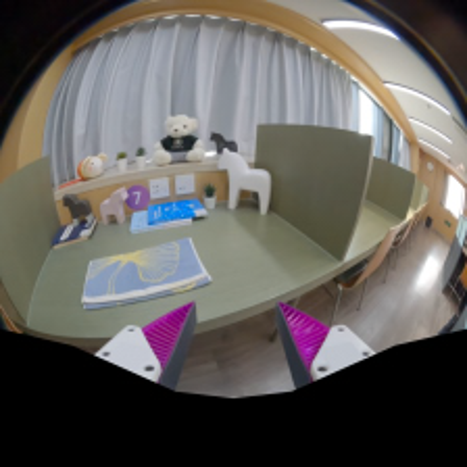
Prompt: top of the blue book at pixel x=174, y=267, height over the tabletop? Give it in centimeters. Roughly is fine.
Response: 2 cm.

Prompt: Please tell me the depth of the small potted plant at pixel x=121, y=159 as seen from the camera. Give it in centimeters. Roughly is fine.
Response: 71 cm.

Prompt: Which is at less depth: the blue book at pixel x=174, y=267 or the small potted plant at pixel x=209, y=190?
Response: The blue book.

